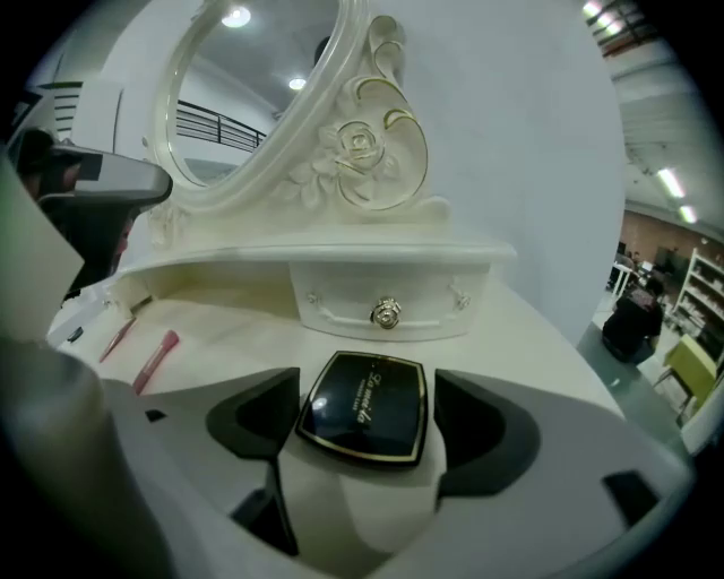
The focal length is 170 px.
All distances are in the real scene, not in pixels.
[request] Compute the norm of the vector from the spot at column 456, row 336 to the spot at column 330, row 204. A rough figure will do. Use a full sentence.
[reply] The real-world distance between the spot at column 456, row 336 and the spot at column 330, row 204 is approximately 214 mm.
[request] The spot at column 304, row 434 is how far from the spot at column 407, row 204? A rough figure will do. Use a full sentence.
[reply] The 3D distance between the spot at column 407, row 204 and the spot at column 304, row 434 comes to 237 mm.
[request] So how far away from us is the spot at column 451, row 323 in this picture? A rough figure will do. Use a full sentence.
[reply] The camera sees the spot at column 451, row 323 at a depth of 141 mm.
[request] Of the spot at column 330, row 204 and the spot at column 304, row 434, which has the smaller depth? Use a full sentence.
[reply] Looking at the spot at column 330, row 204 and the spot at column 304, row 434, what sits nearer the lens is the spot at column 304, row 434.
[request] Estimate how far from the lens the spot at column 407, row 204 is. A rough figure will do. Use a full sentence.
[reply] Looking through the camera, the spot at column 407, row 204 is about 194 mm away.
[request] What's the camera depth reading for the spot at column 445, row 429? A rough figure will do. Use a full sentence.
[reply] In camera coordinates, the spot at column 445, row 429 has a depth of 78 mm.
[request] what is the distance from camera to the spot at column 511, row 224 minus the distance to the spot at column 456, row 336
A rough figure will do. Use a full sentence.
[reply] Compared with the spot at column 456, row 336, the spot at column 511, row 224 is farther from the lens by 41 mm.
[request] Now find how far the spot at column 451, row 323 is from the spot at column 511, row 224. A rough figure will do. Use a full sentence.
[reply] The direct distance between the spot at column 511, row 224 and the spot at column 451, row 323 works out to 189 mm.
